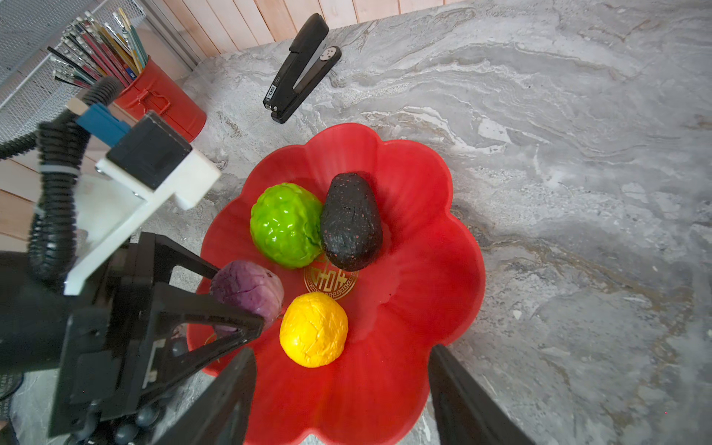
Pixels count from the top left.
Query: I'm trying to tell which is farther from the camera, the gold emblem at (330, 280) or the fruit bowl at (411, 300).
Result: The gold emblem
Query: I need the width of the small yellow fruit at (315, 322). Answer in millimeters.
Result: Approx. 50 millimeters
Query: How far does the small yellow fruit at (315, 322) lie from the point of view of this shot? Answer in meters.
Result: Approx. 0.180 meters
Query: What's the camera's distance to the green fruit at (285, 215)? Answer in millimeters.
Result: Approx. 213 millimeters
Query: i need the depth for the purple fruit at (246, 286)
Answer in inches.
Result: Approx. 7.5 inches
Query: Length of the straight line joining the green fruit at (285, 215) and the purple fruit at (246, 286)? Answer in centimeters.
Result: Approx. 6.1 centimeters
